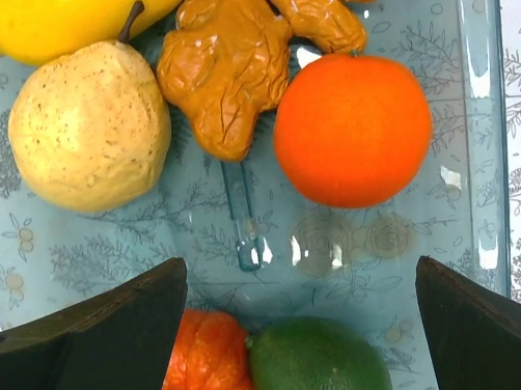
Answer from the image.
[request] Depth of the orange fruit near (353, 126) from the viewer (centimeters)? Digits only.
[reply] 17
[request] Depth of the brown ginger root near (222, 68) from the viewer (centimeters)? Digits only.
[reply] 20
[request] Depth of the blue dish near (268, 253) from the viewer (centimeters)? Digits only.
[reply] 26
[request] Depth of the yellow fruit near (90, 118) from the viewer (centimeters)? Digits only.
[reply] 18
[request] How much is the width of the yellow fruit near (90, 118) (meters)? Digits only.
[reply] 0.07
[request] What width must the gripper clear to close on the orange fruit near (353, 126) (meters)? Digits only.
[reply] 0.07
